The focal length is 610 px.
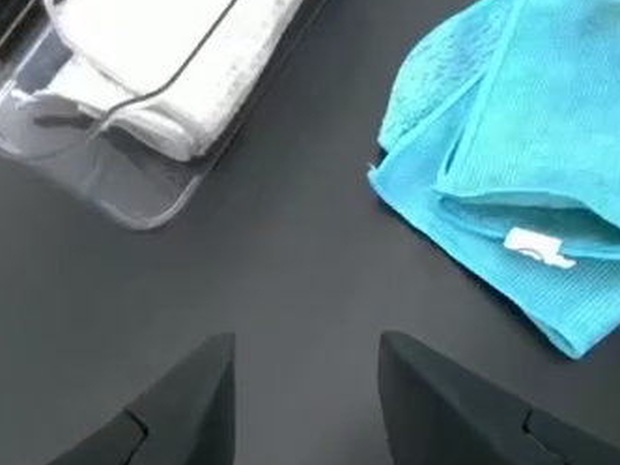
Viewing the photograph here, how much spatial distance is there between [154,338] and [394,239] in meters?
0.13

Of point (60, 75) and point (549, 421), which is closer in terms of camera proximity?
point (549, 421)

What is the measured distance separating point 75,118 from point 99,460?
0.32 m

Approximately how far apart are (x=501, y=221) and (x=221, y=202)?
0.14 m

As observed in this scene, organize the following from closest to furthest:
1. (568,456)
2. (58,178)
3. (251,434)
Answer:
1. (568,456)
2. (251,434)
3. (58,178)

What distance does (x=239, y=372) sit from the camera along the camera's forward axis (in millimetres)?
283

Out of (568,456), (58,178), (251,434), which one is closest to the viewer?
(568,456)

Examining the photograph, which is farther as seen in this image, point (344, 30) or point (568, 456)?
point (344, 30)

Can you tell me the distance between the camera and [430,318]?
0.926 feet

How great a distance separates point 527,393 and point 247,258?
142mm

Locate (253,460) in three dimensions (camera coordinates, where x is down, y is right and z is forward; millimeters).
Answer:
(103, -26, 267)

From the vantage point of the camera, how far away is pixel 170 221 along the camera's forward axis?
31.6 centimetres

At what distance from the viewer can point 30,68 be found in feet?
1.19

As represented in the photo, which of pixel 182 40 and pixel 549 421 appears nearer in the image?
pixel 549 421

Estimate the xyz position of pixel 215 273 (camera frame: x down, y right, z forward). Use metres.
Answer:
(0.021, -0.048, 0.302)

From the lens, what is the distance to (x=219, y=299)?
0.30 m

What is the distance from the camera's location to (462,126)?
0.995ft

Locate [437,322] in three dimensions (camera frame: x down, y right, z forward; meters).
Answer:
(0.041, 0.057, 0.281)

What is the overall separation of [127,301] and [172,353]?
0.04 meters

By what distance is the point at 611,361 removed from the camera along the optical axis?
267mm

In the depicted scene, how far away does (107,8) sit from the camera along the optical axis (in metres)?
0.32

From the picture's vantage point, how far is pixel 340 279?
294mm

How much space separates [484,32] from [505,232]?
0.11m
